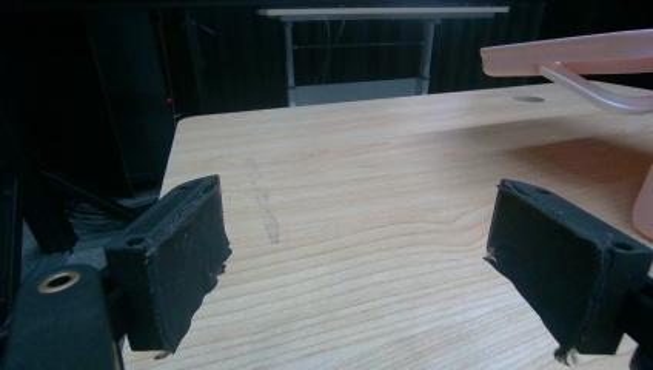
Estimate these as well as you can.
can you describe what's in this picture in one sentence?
two black gripper fingers reach over a light wood-grain tabletop, with a pink object at the right edge and another table in the dark background.
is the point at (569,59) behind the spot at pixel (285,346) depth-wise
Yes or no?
yes
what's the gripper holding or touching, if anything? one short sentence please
it isn't holding anything between its fingers.
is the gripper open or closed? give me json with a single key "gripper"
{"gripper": "open"}
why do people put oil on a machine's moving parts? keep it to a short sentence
oil cuts down friction so the parts move smoothly and wear out more slowly.
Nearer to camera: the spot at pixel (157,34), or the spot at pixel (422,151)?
the spot at pixel (422,151)
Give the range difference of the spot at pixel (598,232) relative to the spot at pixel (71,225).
about -49.5 inches
